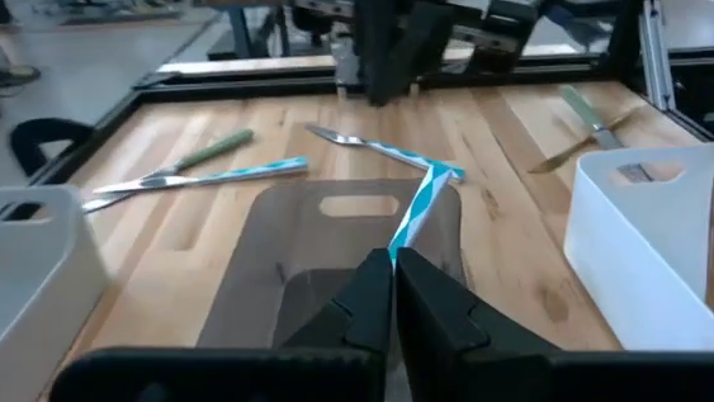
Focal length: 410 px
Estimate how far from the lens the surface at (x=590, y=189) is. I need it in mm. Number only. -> 274
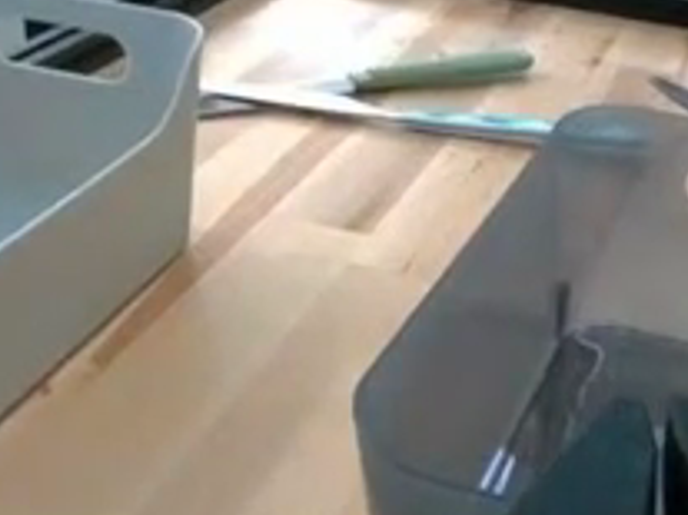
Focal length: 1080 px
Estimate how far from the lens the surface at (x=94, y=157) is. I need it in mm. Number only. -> 434
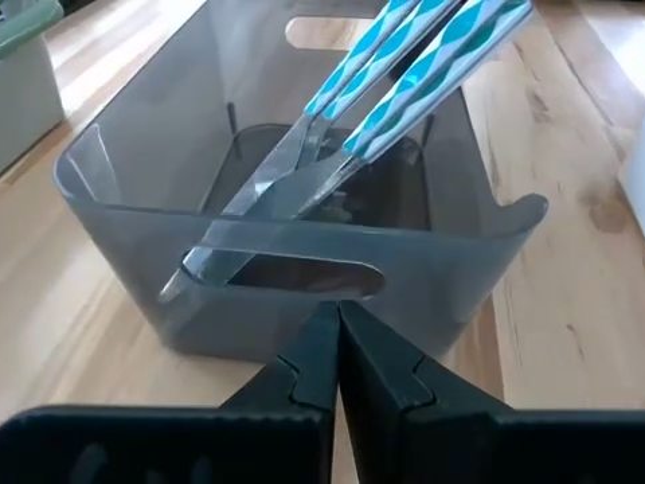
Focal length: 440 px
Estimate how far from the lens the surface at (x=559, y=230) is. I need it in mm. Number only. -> 230
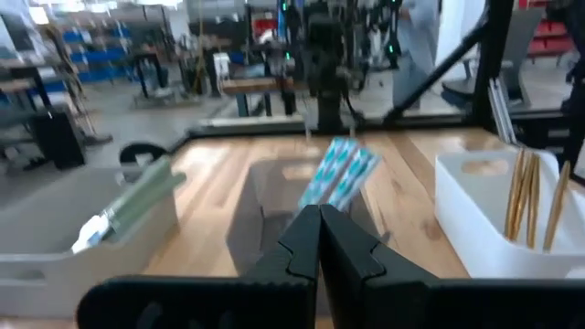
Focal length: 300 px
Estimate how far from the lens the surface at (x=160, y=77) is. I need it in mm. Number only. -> 4807
